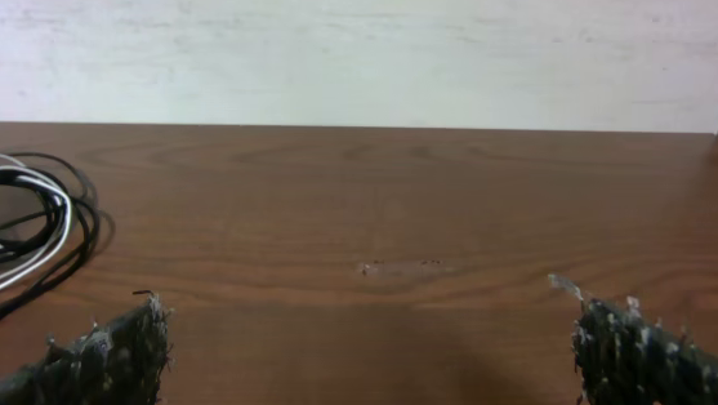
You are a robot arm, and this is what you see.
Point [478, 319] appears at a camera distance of 31.8 centimetres.
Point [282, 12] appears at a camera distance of 53.2 centimetres.
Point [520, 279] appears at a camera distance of 35.6 centimetres.
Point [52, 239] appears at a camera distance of 37.8 centimetres.
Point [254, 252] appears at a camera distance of 37.6 centimetres.
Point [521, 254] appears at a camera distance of 38.2 centimetres.
